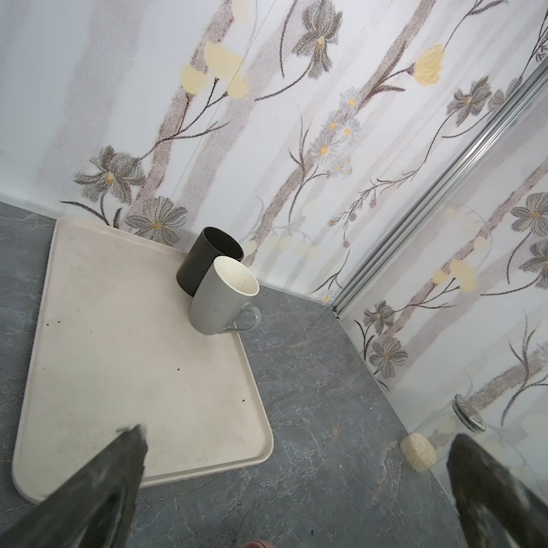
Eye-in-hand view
1. Would the tray at (x=125, y=366) be in the half of this photo touching the neighbouring image if the neighbour went on the right?
No
2. Which side of the frame should the arm head for if it wants to avoid the tray at (x=125, y=366): right or left?
Right
